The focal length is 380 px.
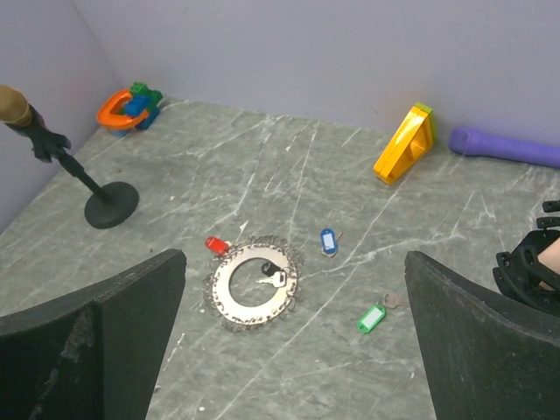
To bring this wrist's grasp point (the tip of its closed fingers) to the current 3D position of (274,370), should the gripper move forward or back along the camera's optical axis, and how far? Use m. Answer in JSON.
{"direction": "forward", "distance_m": 0.389}

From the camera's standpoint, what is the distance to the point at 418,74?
2.020ft

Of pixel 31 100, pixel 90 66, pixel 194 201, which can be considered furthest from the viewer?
pixel 90 66

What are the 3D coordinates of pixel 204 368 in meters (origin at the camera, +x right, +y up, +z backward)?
(-0.110, -0.232, -0.564)

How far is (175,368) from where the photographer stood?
1.886ft

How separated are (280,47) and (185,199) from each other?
1.120 feet

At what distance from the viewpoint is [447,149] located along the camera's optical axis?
685 mm

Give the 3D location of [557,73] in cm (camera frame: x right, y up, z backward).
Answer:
(39.8, 19.5, -51.0)

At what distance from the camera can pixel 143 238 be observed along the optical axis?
73.2 centimetres

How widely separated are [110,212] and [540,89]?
0.783 m

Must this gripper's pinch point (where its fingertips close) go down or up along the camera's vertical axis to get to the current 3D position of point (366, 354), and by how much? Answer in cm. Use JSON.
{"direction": "down", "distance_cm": 18.3}

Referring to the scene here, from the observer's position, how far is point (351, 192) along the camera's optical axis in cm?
68.1

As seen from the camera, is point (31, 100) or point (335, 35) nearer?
point (335, 35)

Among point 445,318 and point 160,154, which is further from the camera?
point 160,154

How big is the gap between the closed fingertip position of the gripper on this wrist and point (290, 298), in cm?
46.0

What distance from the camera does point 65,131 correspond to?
94.0cm

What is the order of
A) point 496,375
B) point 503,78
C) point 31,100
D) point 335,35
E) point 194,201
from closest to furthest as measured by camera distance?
1. point 496,375
2. point 503,78
3. point 335,35
4. point 194,201
5. point 31,100

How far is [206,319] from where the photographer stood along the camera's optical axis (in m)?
0.607

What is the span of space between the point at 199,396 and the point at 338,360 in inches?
7.93

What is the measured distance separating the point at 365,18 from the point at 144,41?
0.524 metres

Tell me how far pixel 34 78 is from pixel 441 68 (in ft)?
2.734

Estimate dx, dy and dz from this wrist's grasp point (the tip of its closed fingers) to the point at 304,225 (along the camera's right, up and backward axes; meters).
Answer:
(0.039, -0.009, -0.515)

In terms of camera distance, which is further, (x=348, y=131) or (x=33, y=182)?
(x=33, y=182)

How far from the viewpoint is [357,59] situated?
64.8 centimetres

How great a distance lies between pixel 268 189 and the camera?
28.70 inches

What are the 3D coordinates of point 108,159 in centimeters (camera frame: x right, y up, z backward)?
(-38.9, 11.4, -88.9)

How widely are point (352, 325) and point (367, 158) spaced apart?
321mm
